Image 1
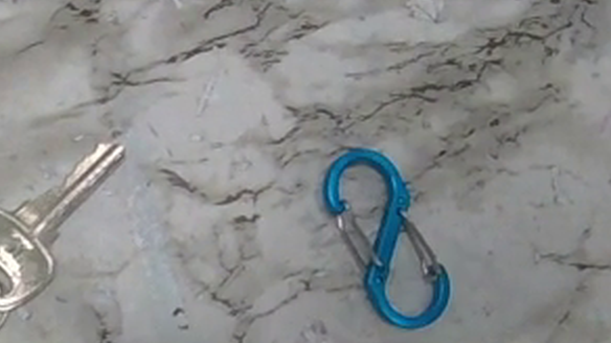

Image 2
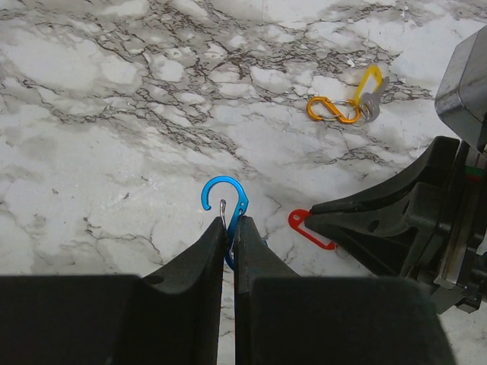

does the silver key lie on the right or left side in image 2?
right

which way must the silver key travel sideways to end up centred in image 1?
right

